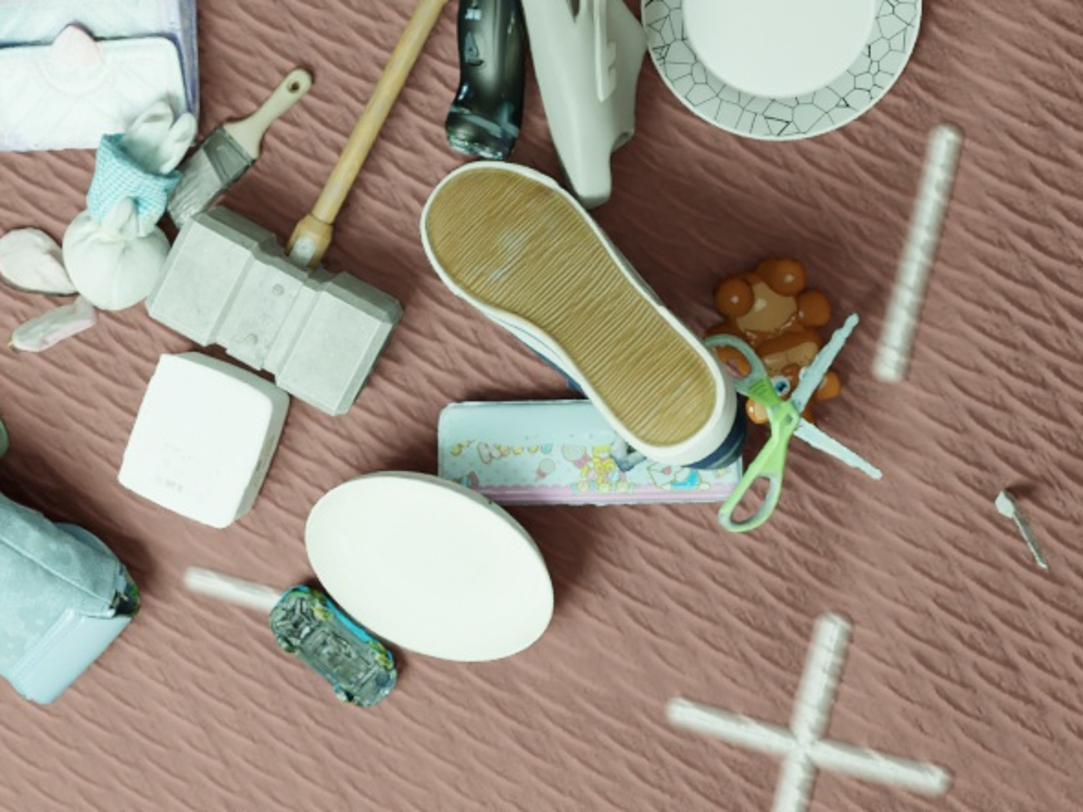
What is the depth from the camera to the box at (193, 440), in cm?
124.9
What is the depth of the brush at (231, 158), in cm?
124.4
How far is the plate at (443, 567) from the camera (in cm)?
119.4
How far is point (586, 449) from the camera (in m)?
1.165
